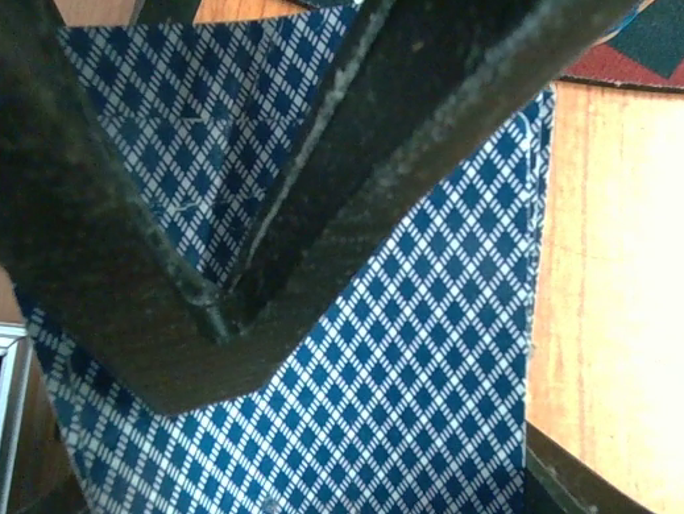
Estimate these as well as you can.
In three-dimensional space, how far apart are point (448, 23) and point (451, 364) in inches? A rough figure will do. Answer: 2
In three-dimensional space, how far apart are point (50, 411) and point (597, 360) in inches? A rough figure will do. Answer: 4
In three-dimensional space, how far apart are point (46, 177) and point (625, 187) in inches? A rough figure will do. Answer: 5
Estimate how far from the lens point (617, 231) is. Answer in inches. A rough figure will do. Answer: 4
